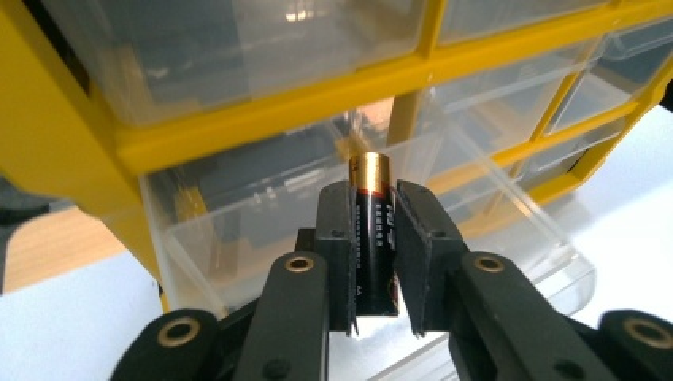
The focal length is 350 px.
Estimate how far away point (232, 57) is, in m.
0.110
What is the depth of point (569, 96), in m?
0.223
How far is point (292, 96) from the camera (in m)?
0.125
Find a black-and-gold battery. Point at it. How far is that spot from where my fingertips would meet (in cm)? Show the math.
Where the fingertips would meet: pixel (366, 213), depth ≈ 11.4 cm
Black-and-gold battery: pixel (370, 164), depth ≈ 10.8 cm
Forward = object depth − fingertip depth = 10.8 − 11.4 = -0.6 cm
Right of the fingertips ≈ 0.1 cm
Down from the fingertips ≈ -1.6 cm
Distance = √(forward² + right² + down²) = √((-0.6)² + 0.1² + (-1.6)²) = 1.7 cm
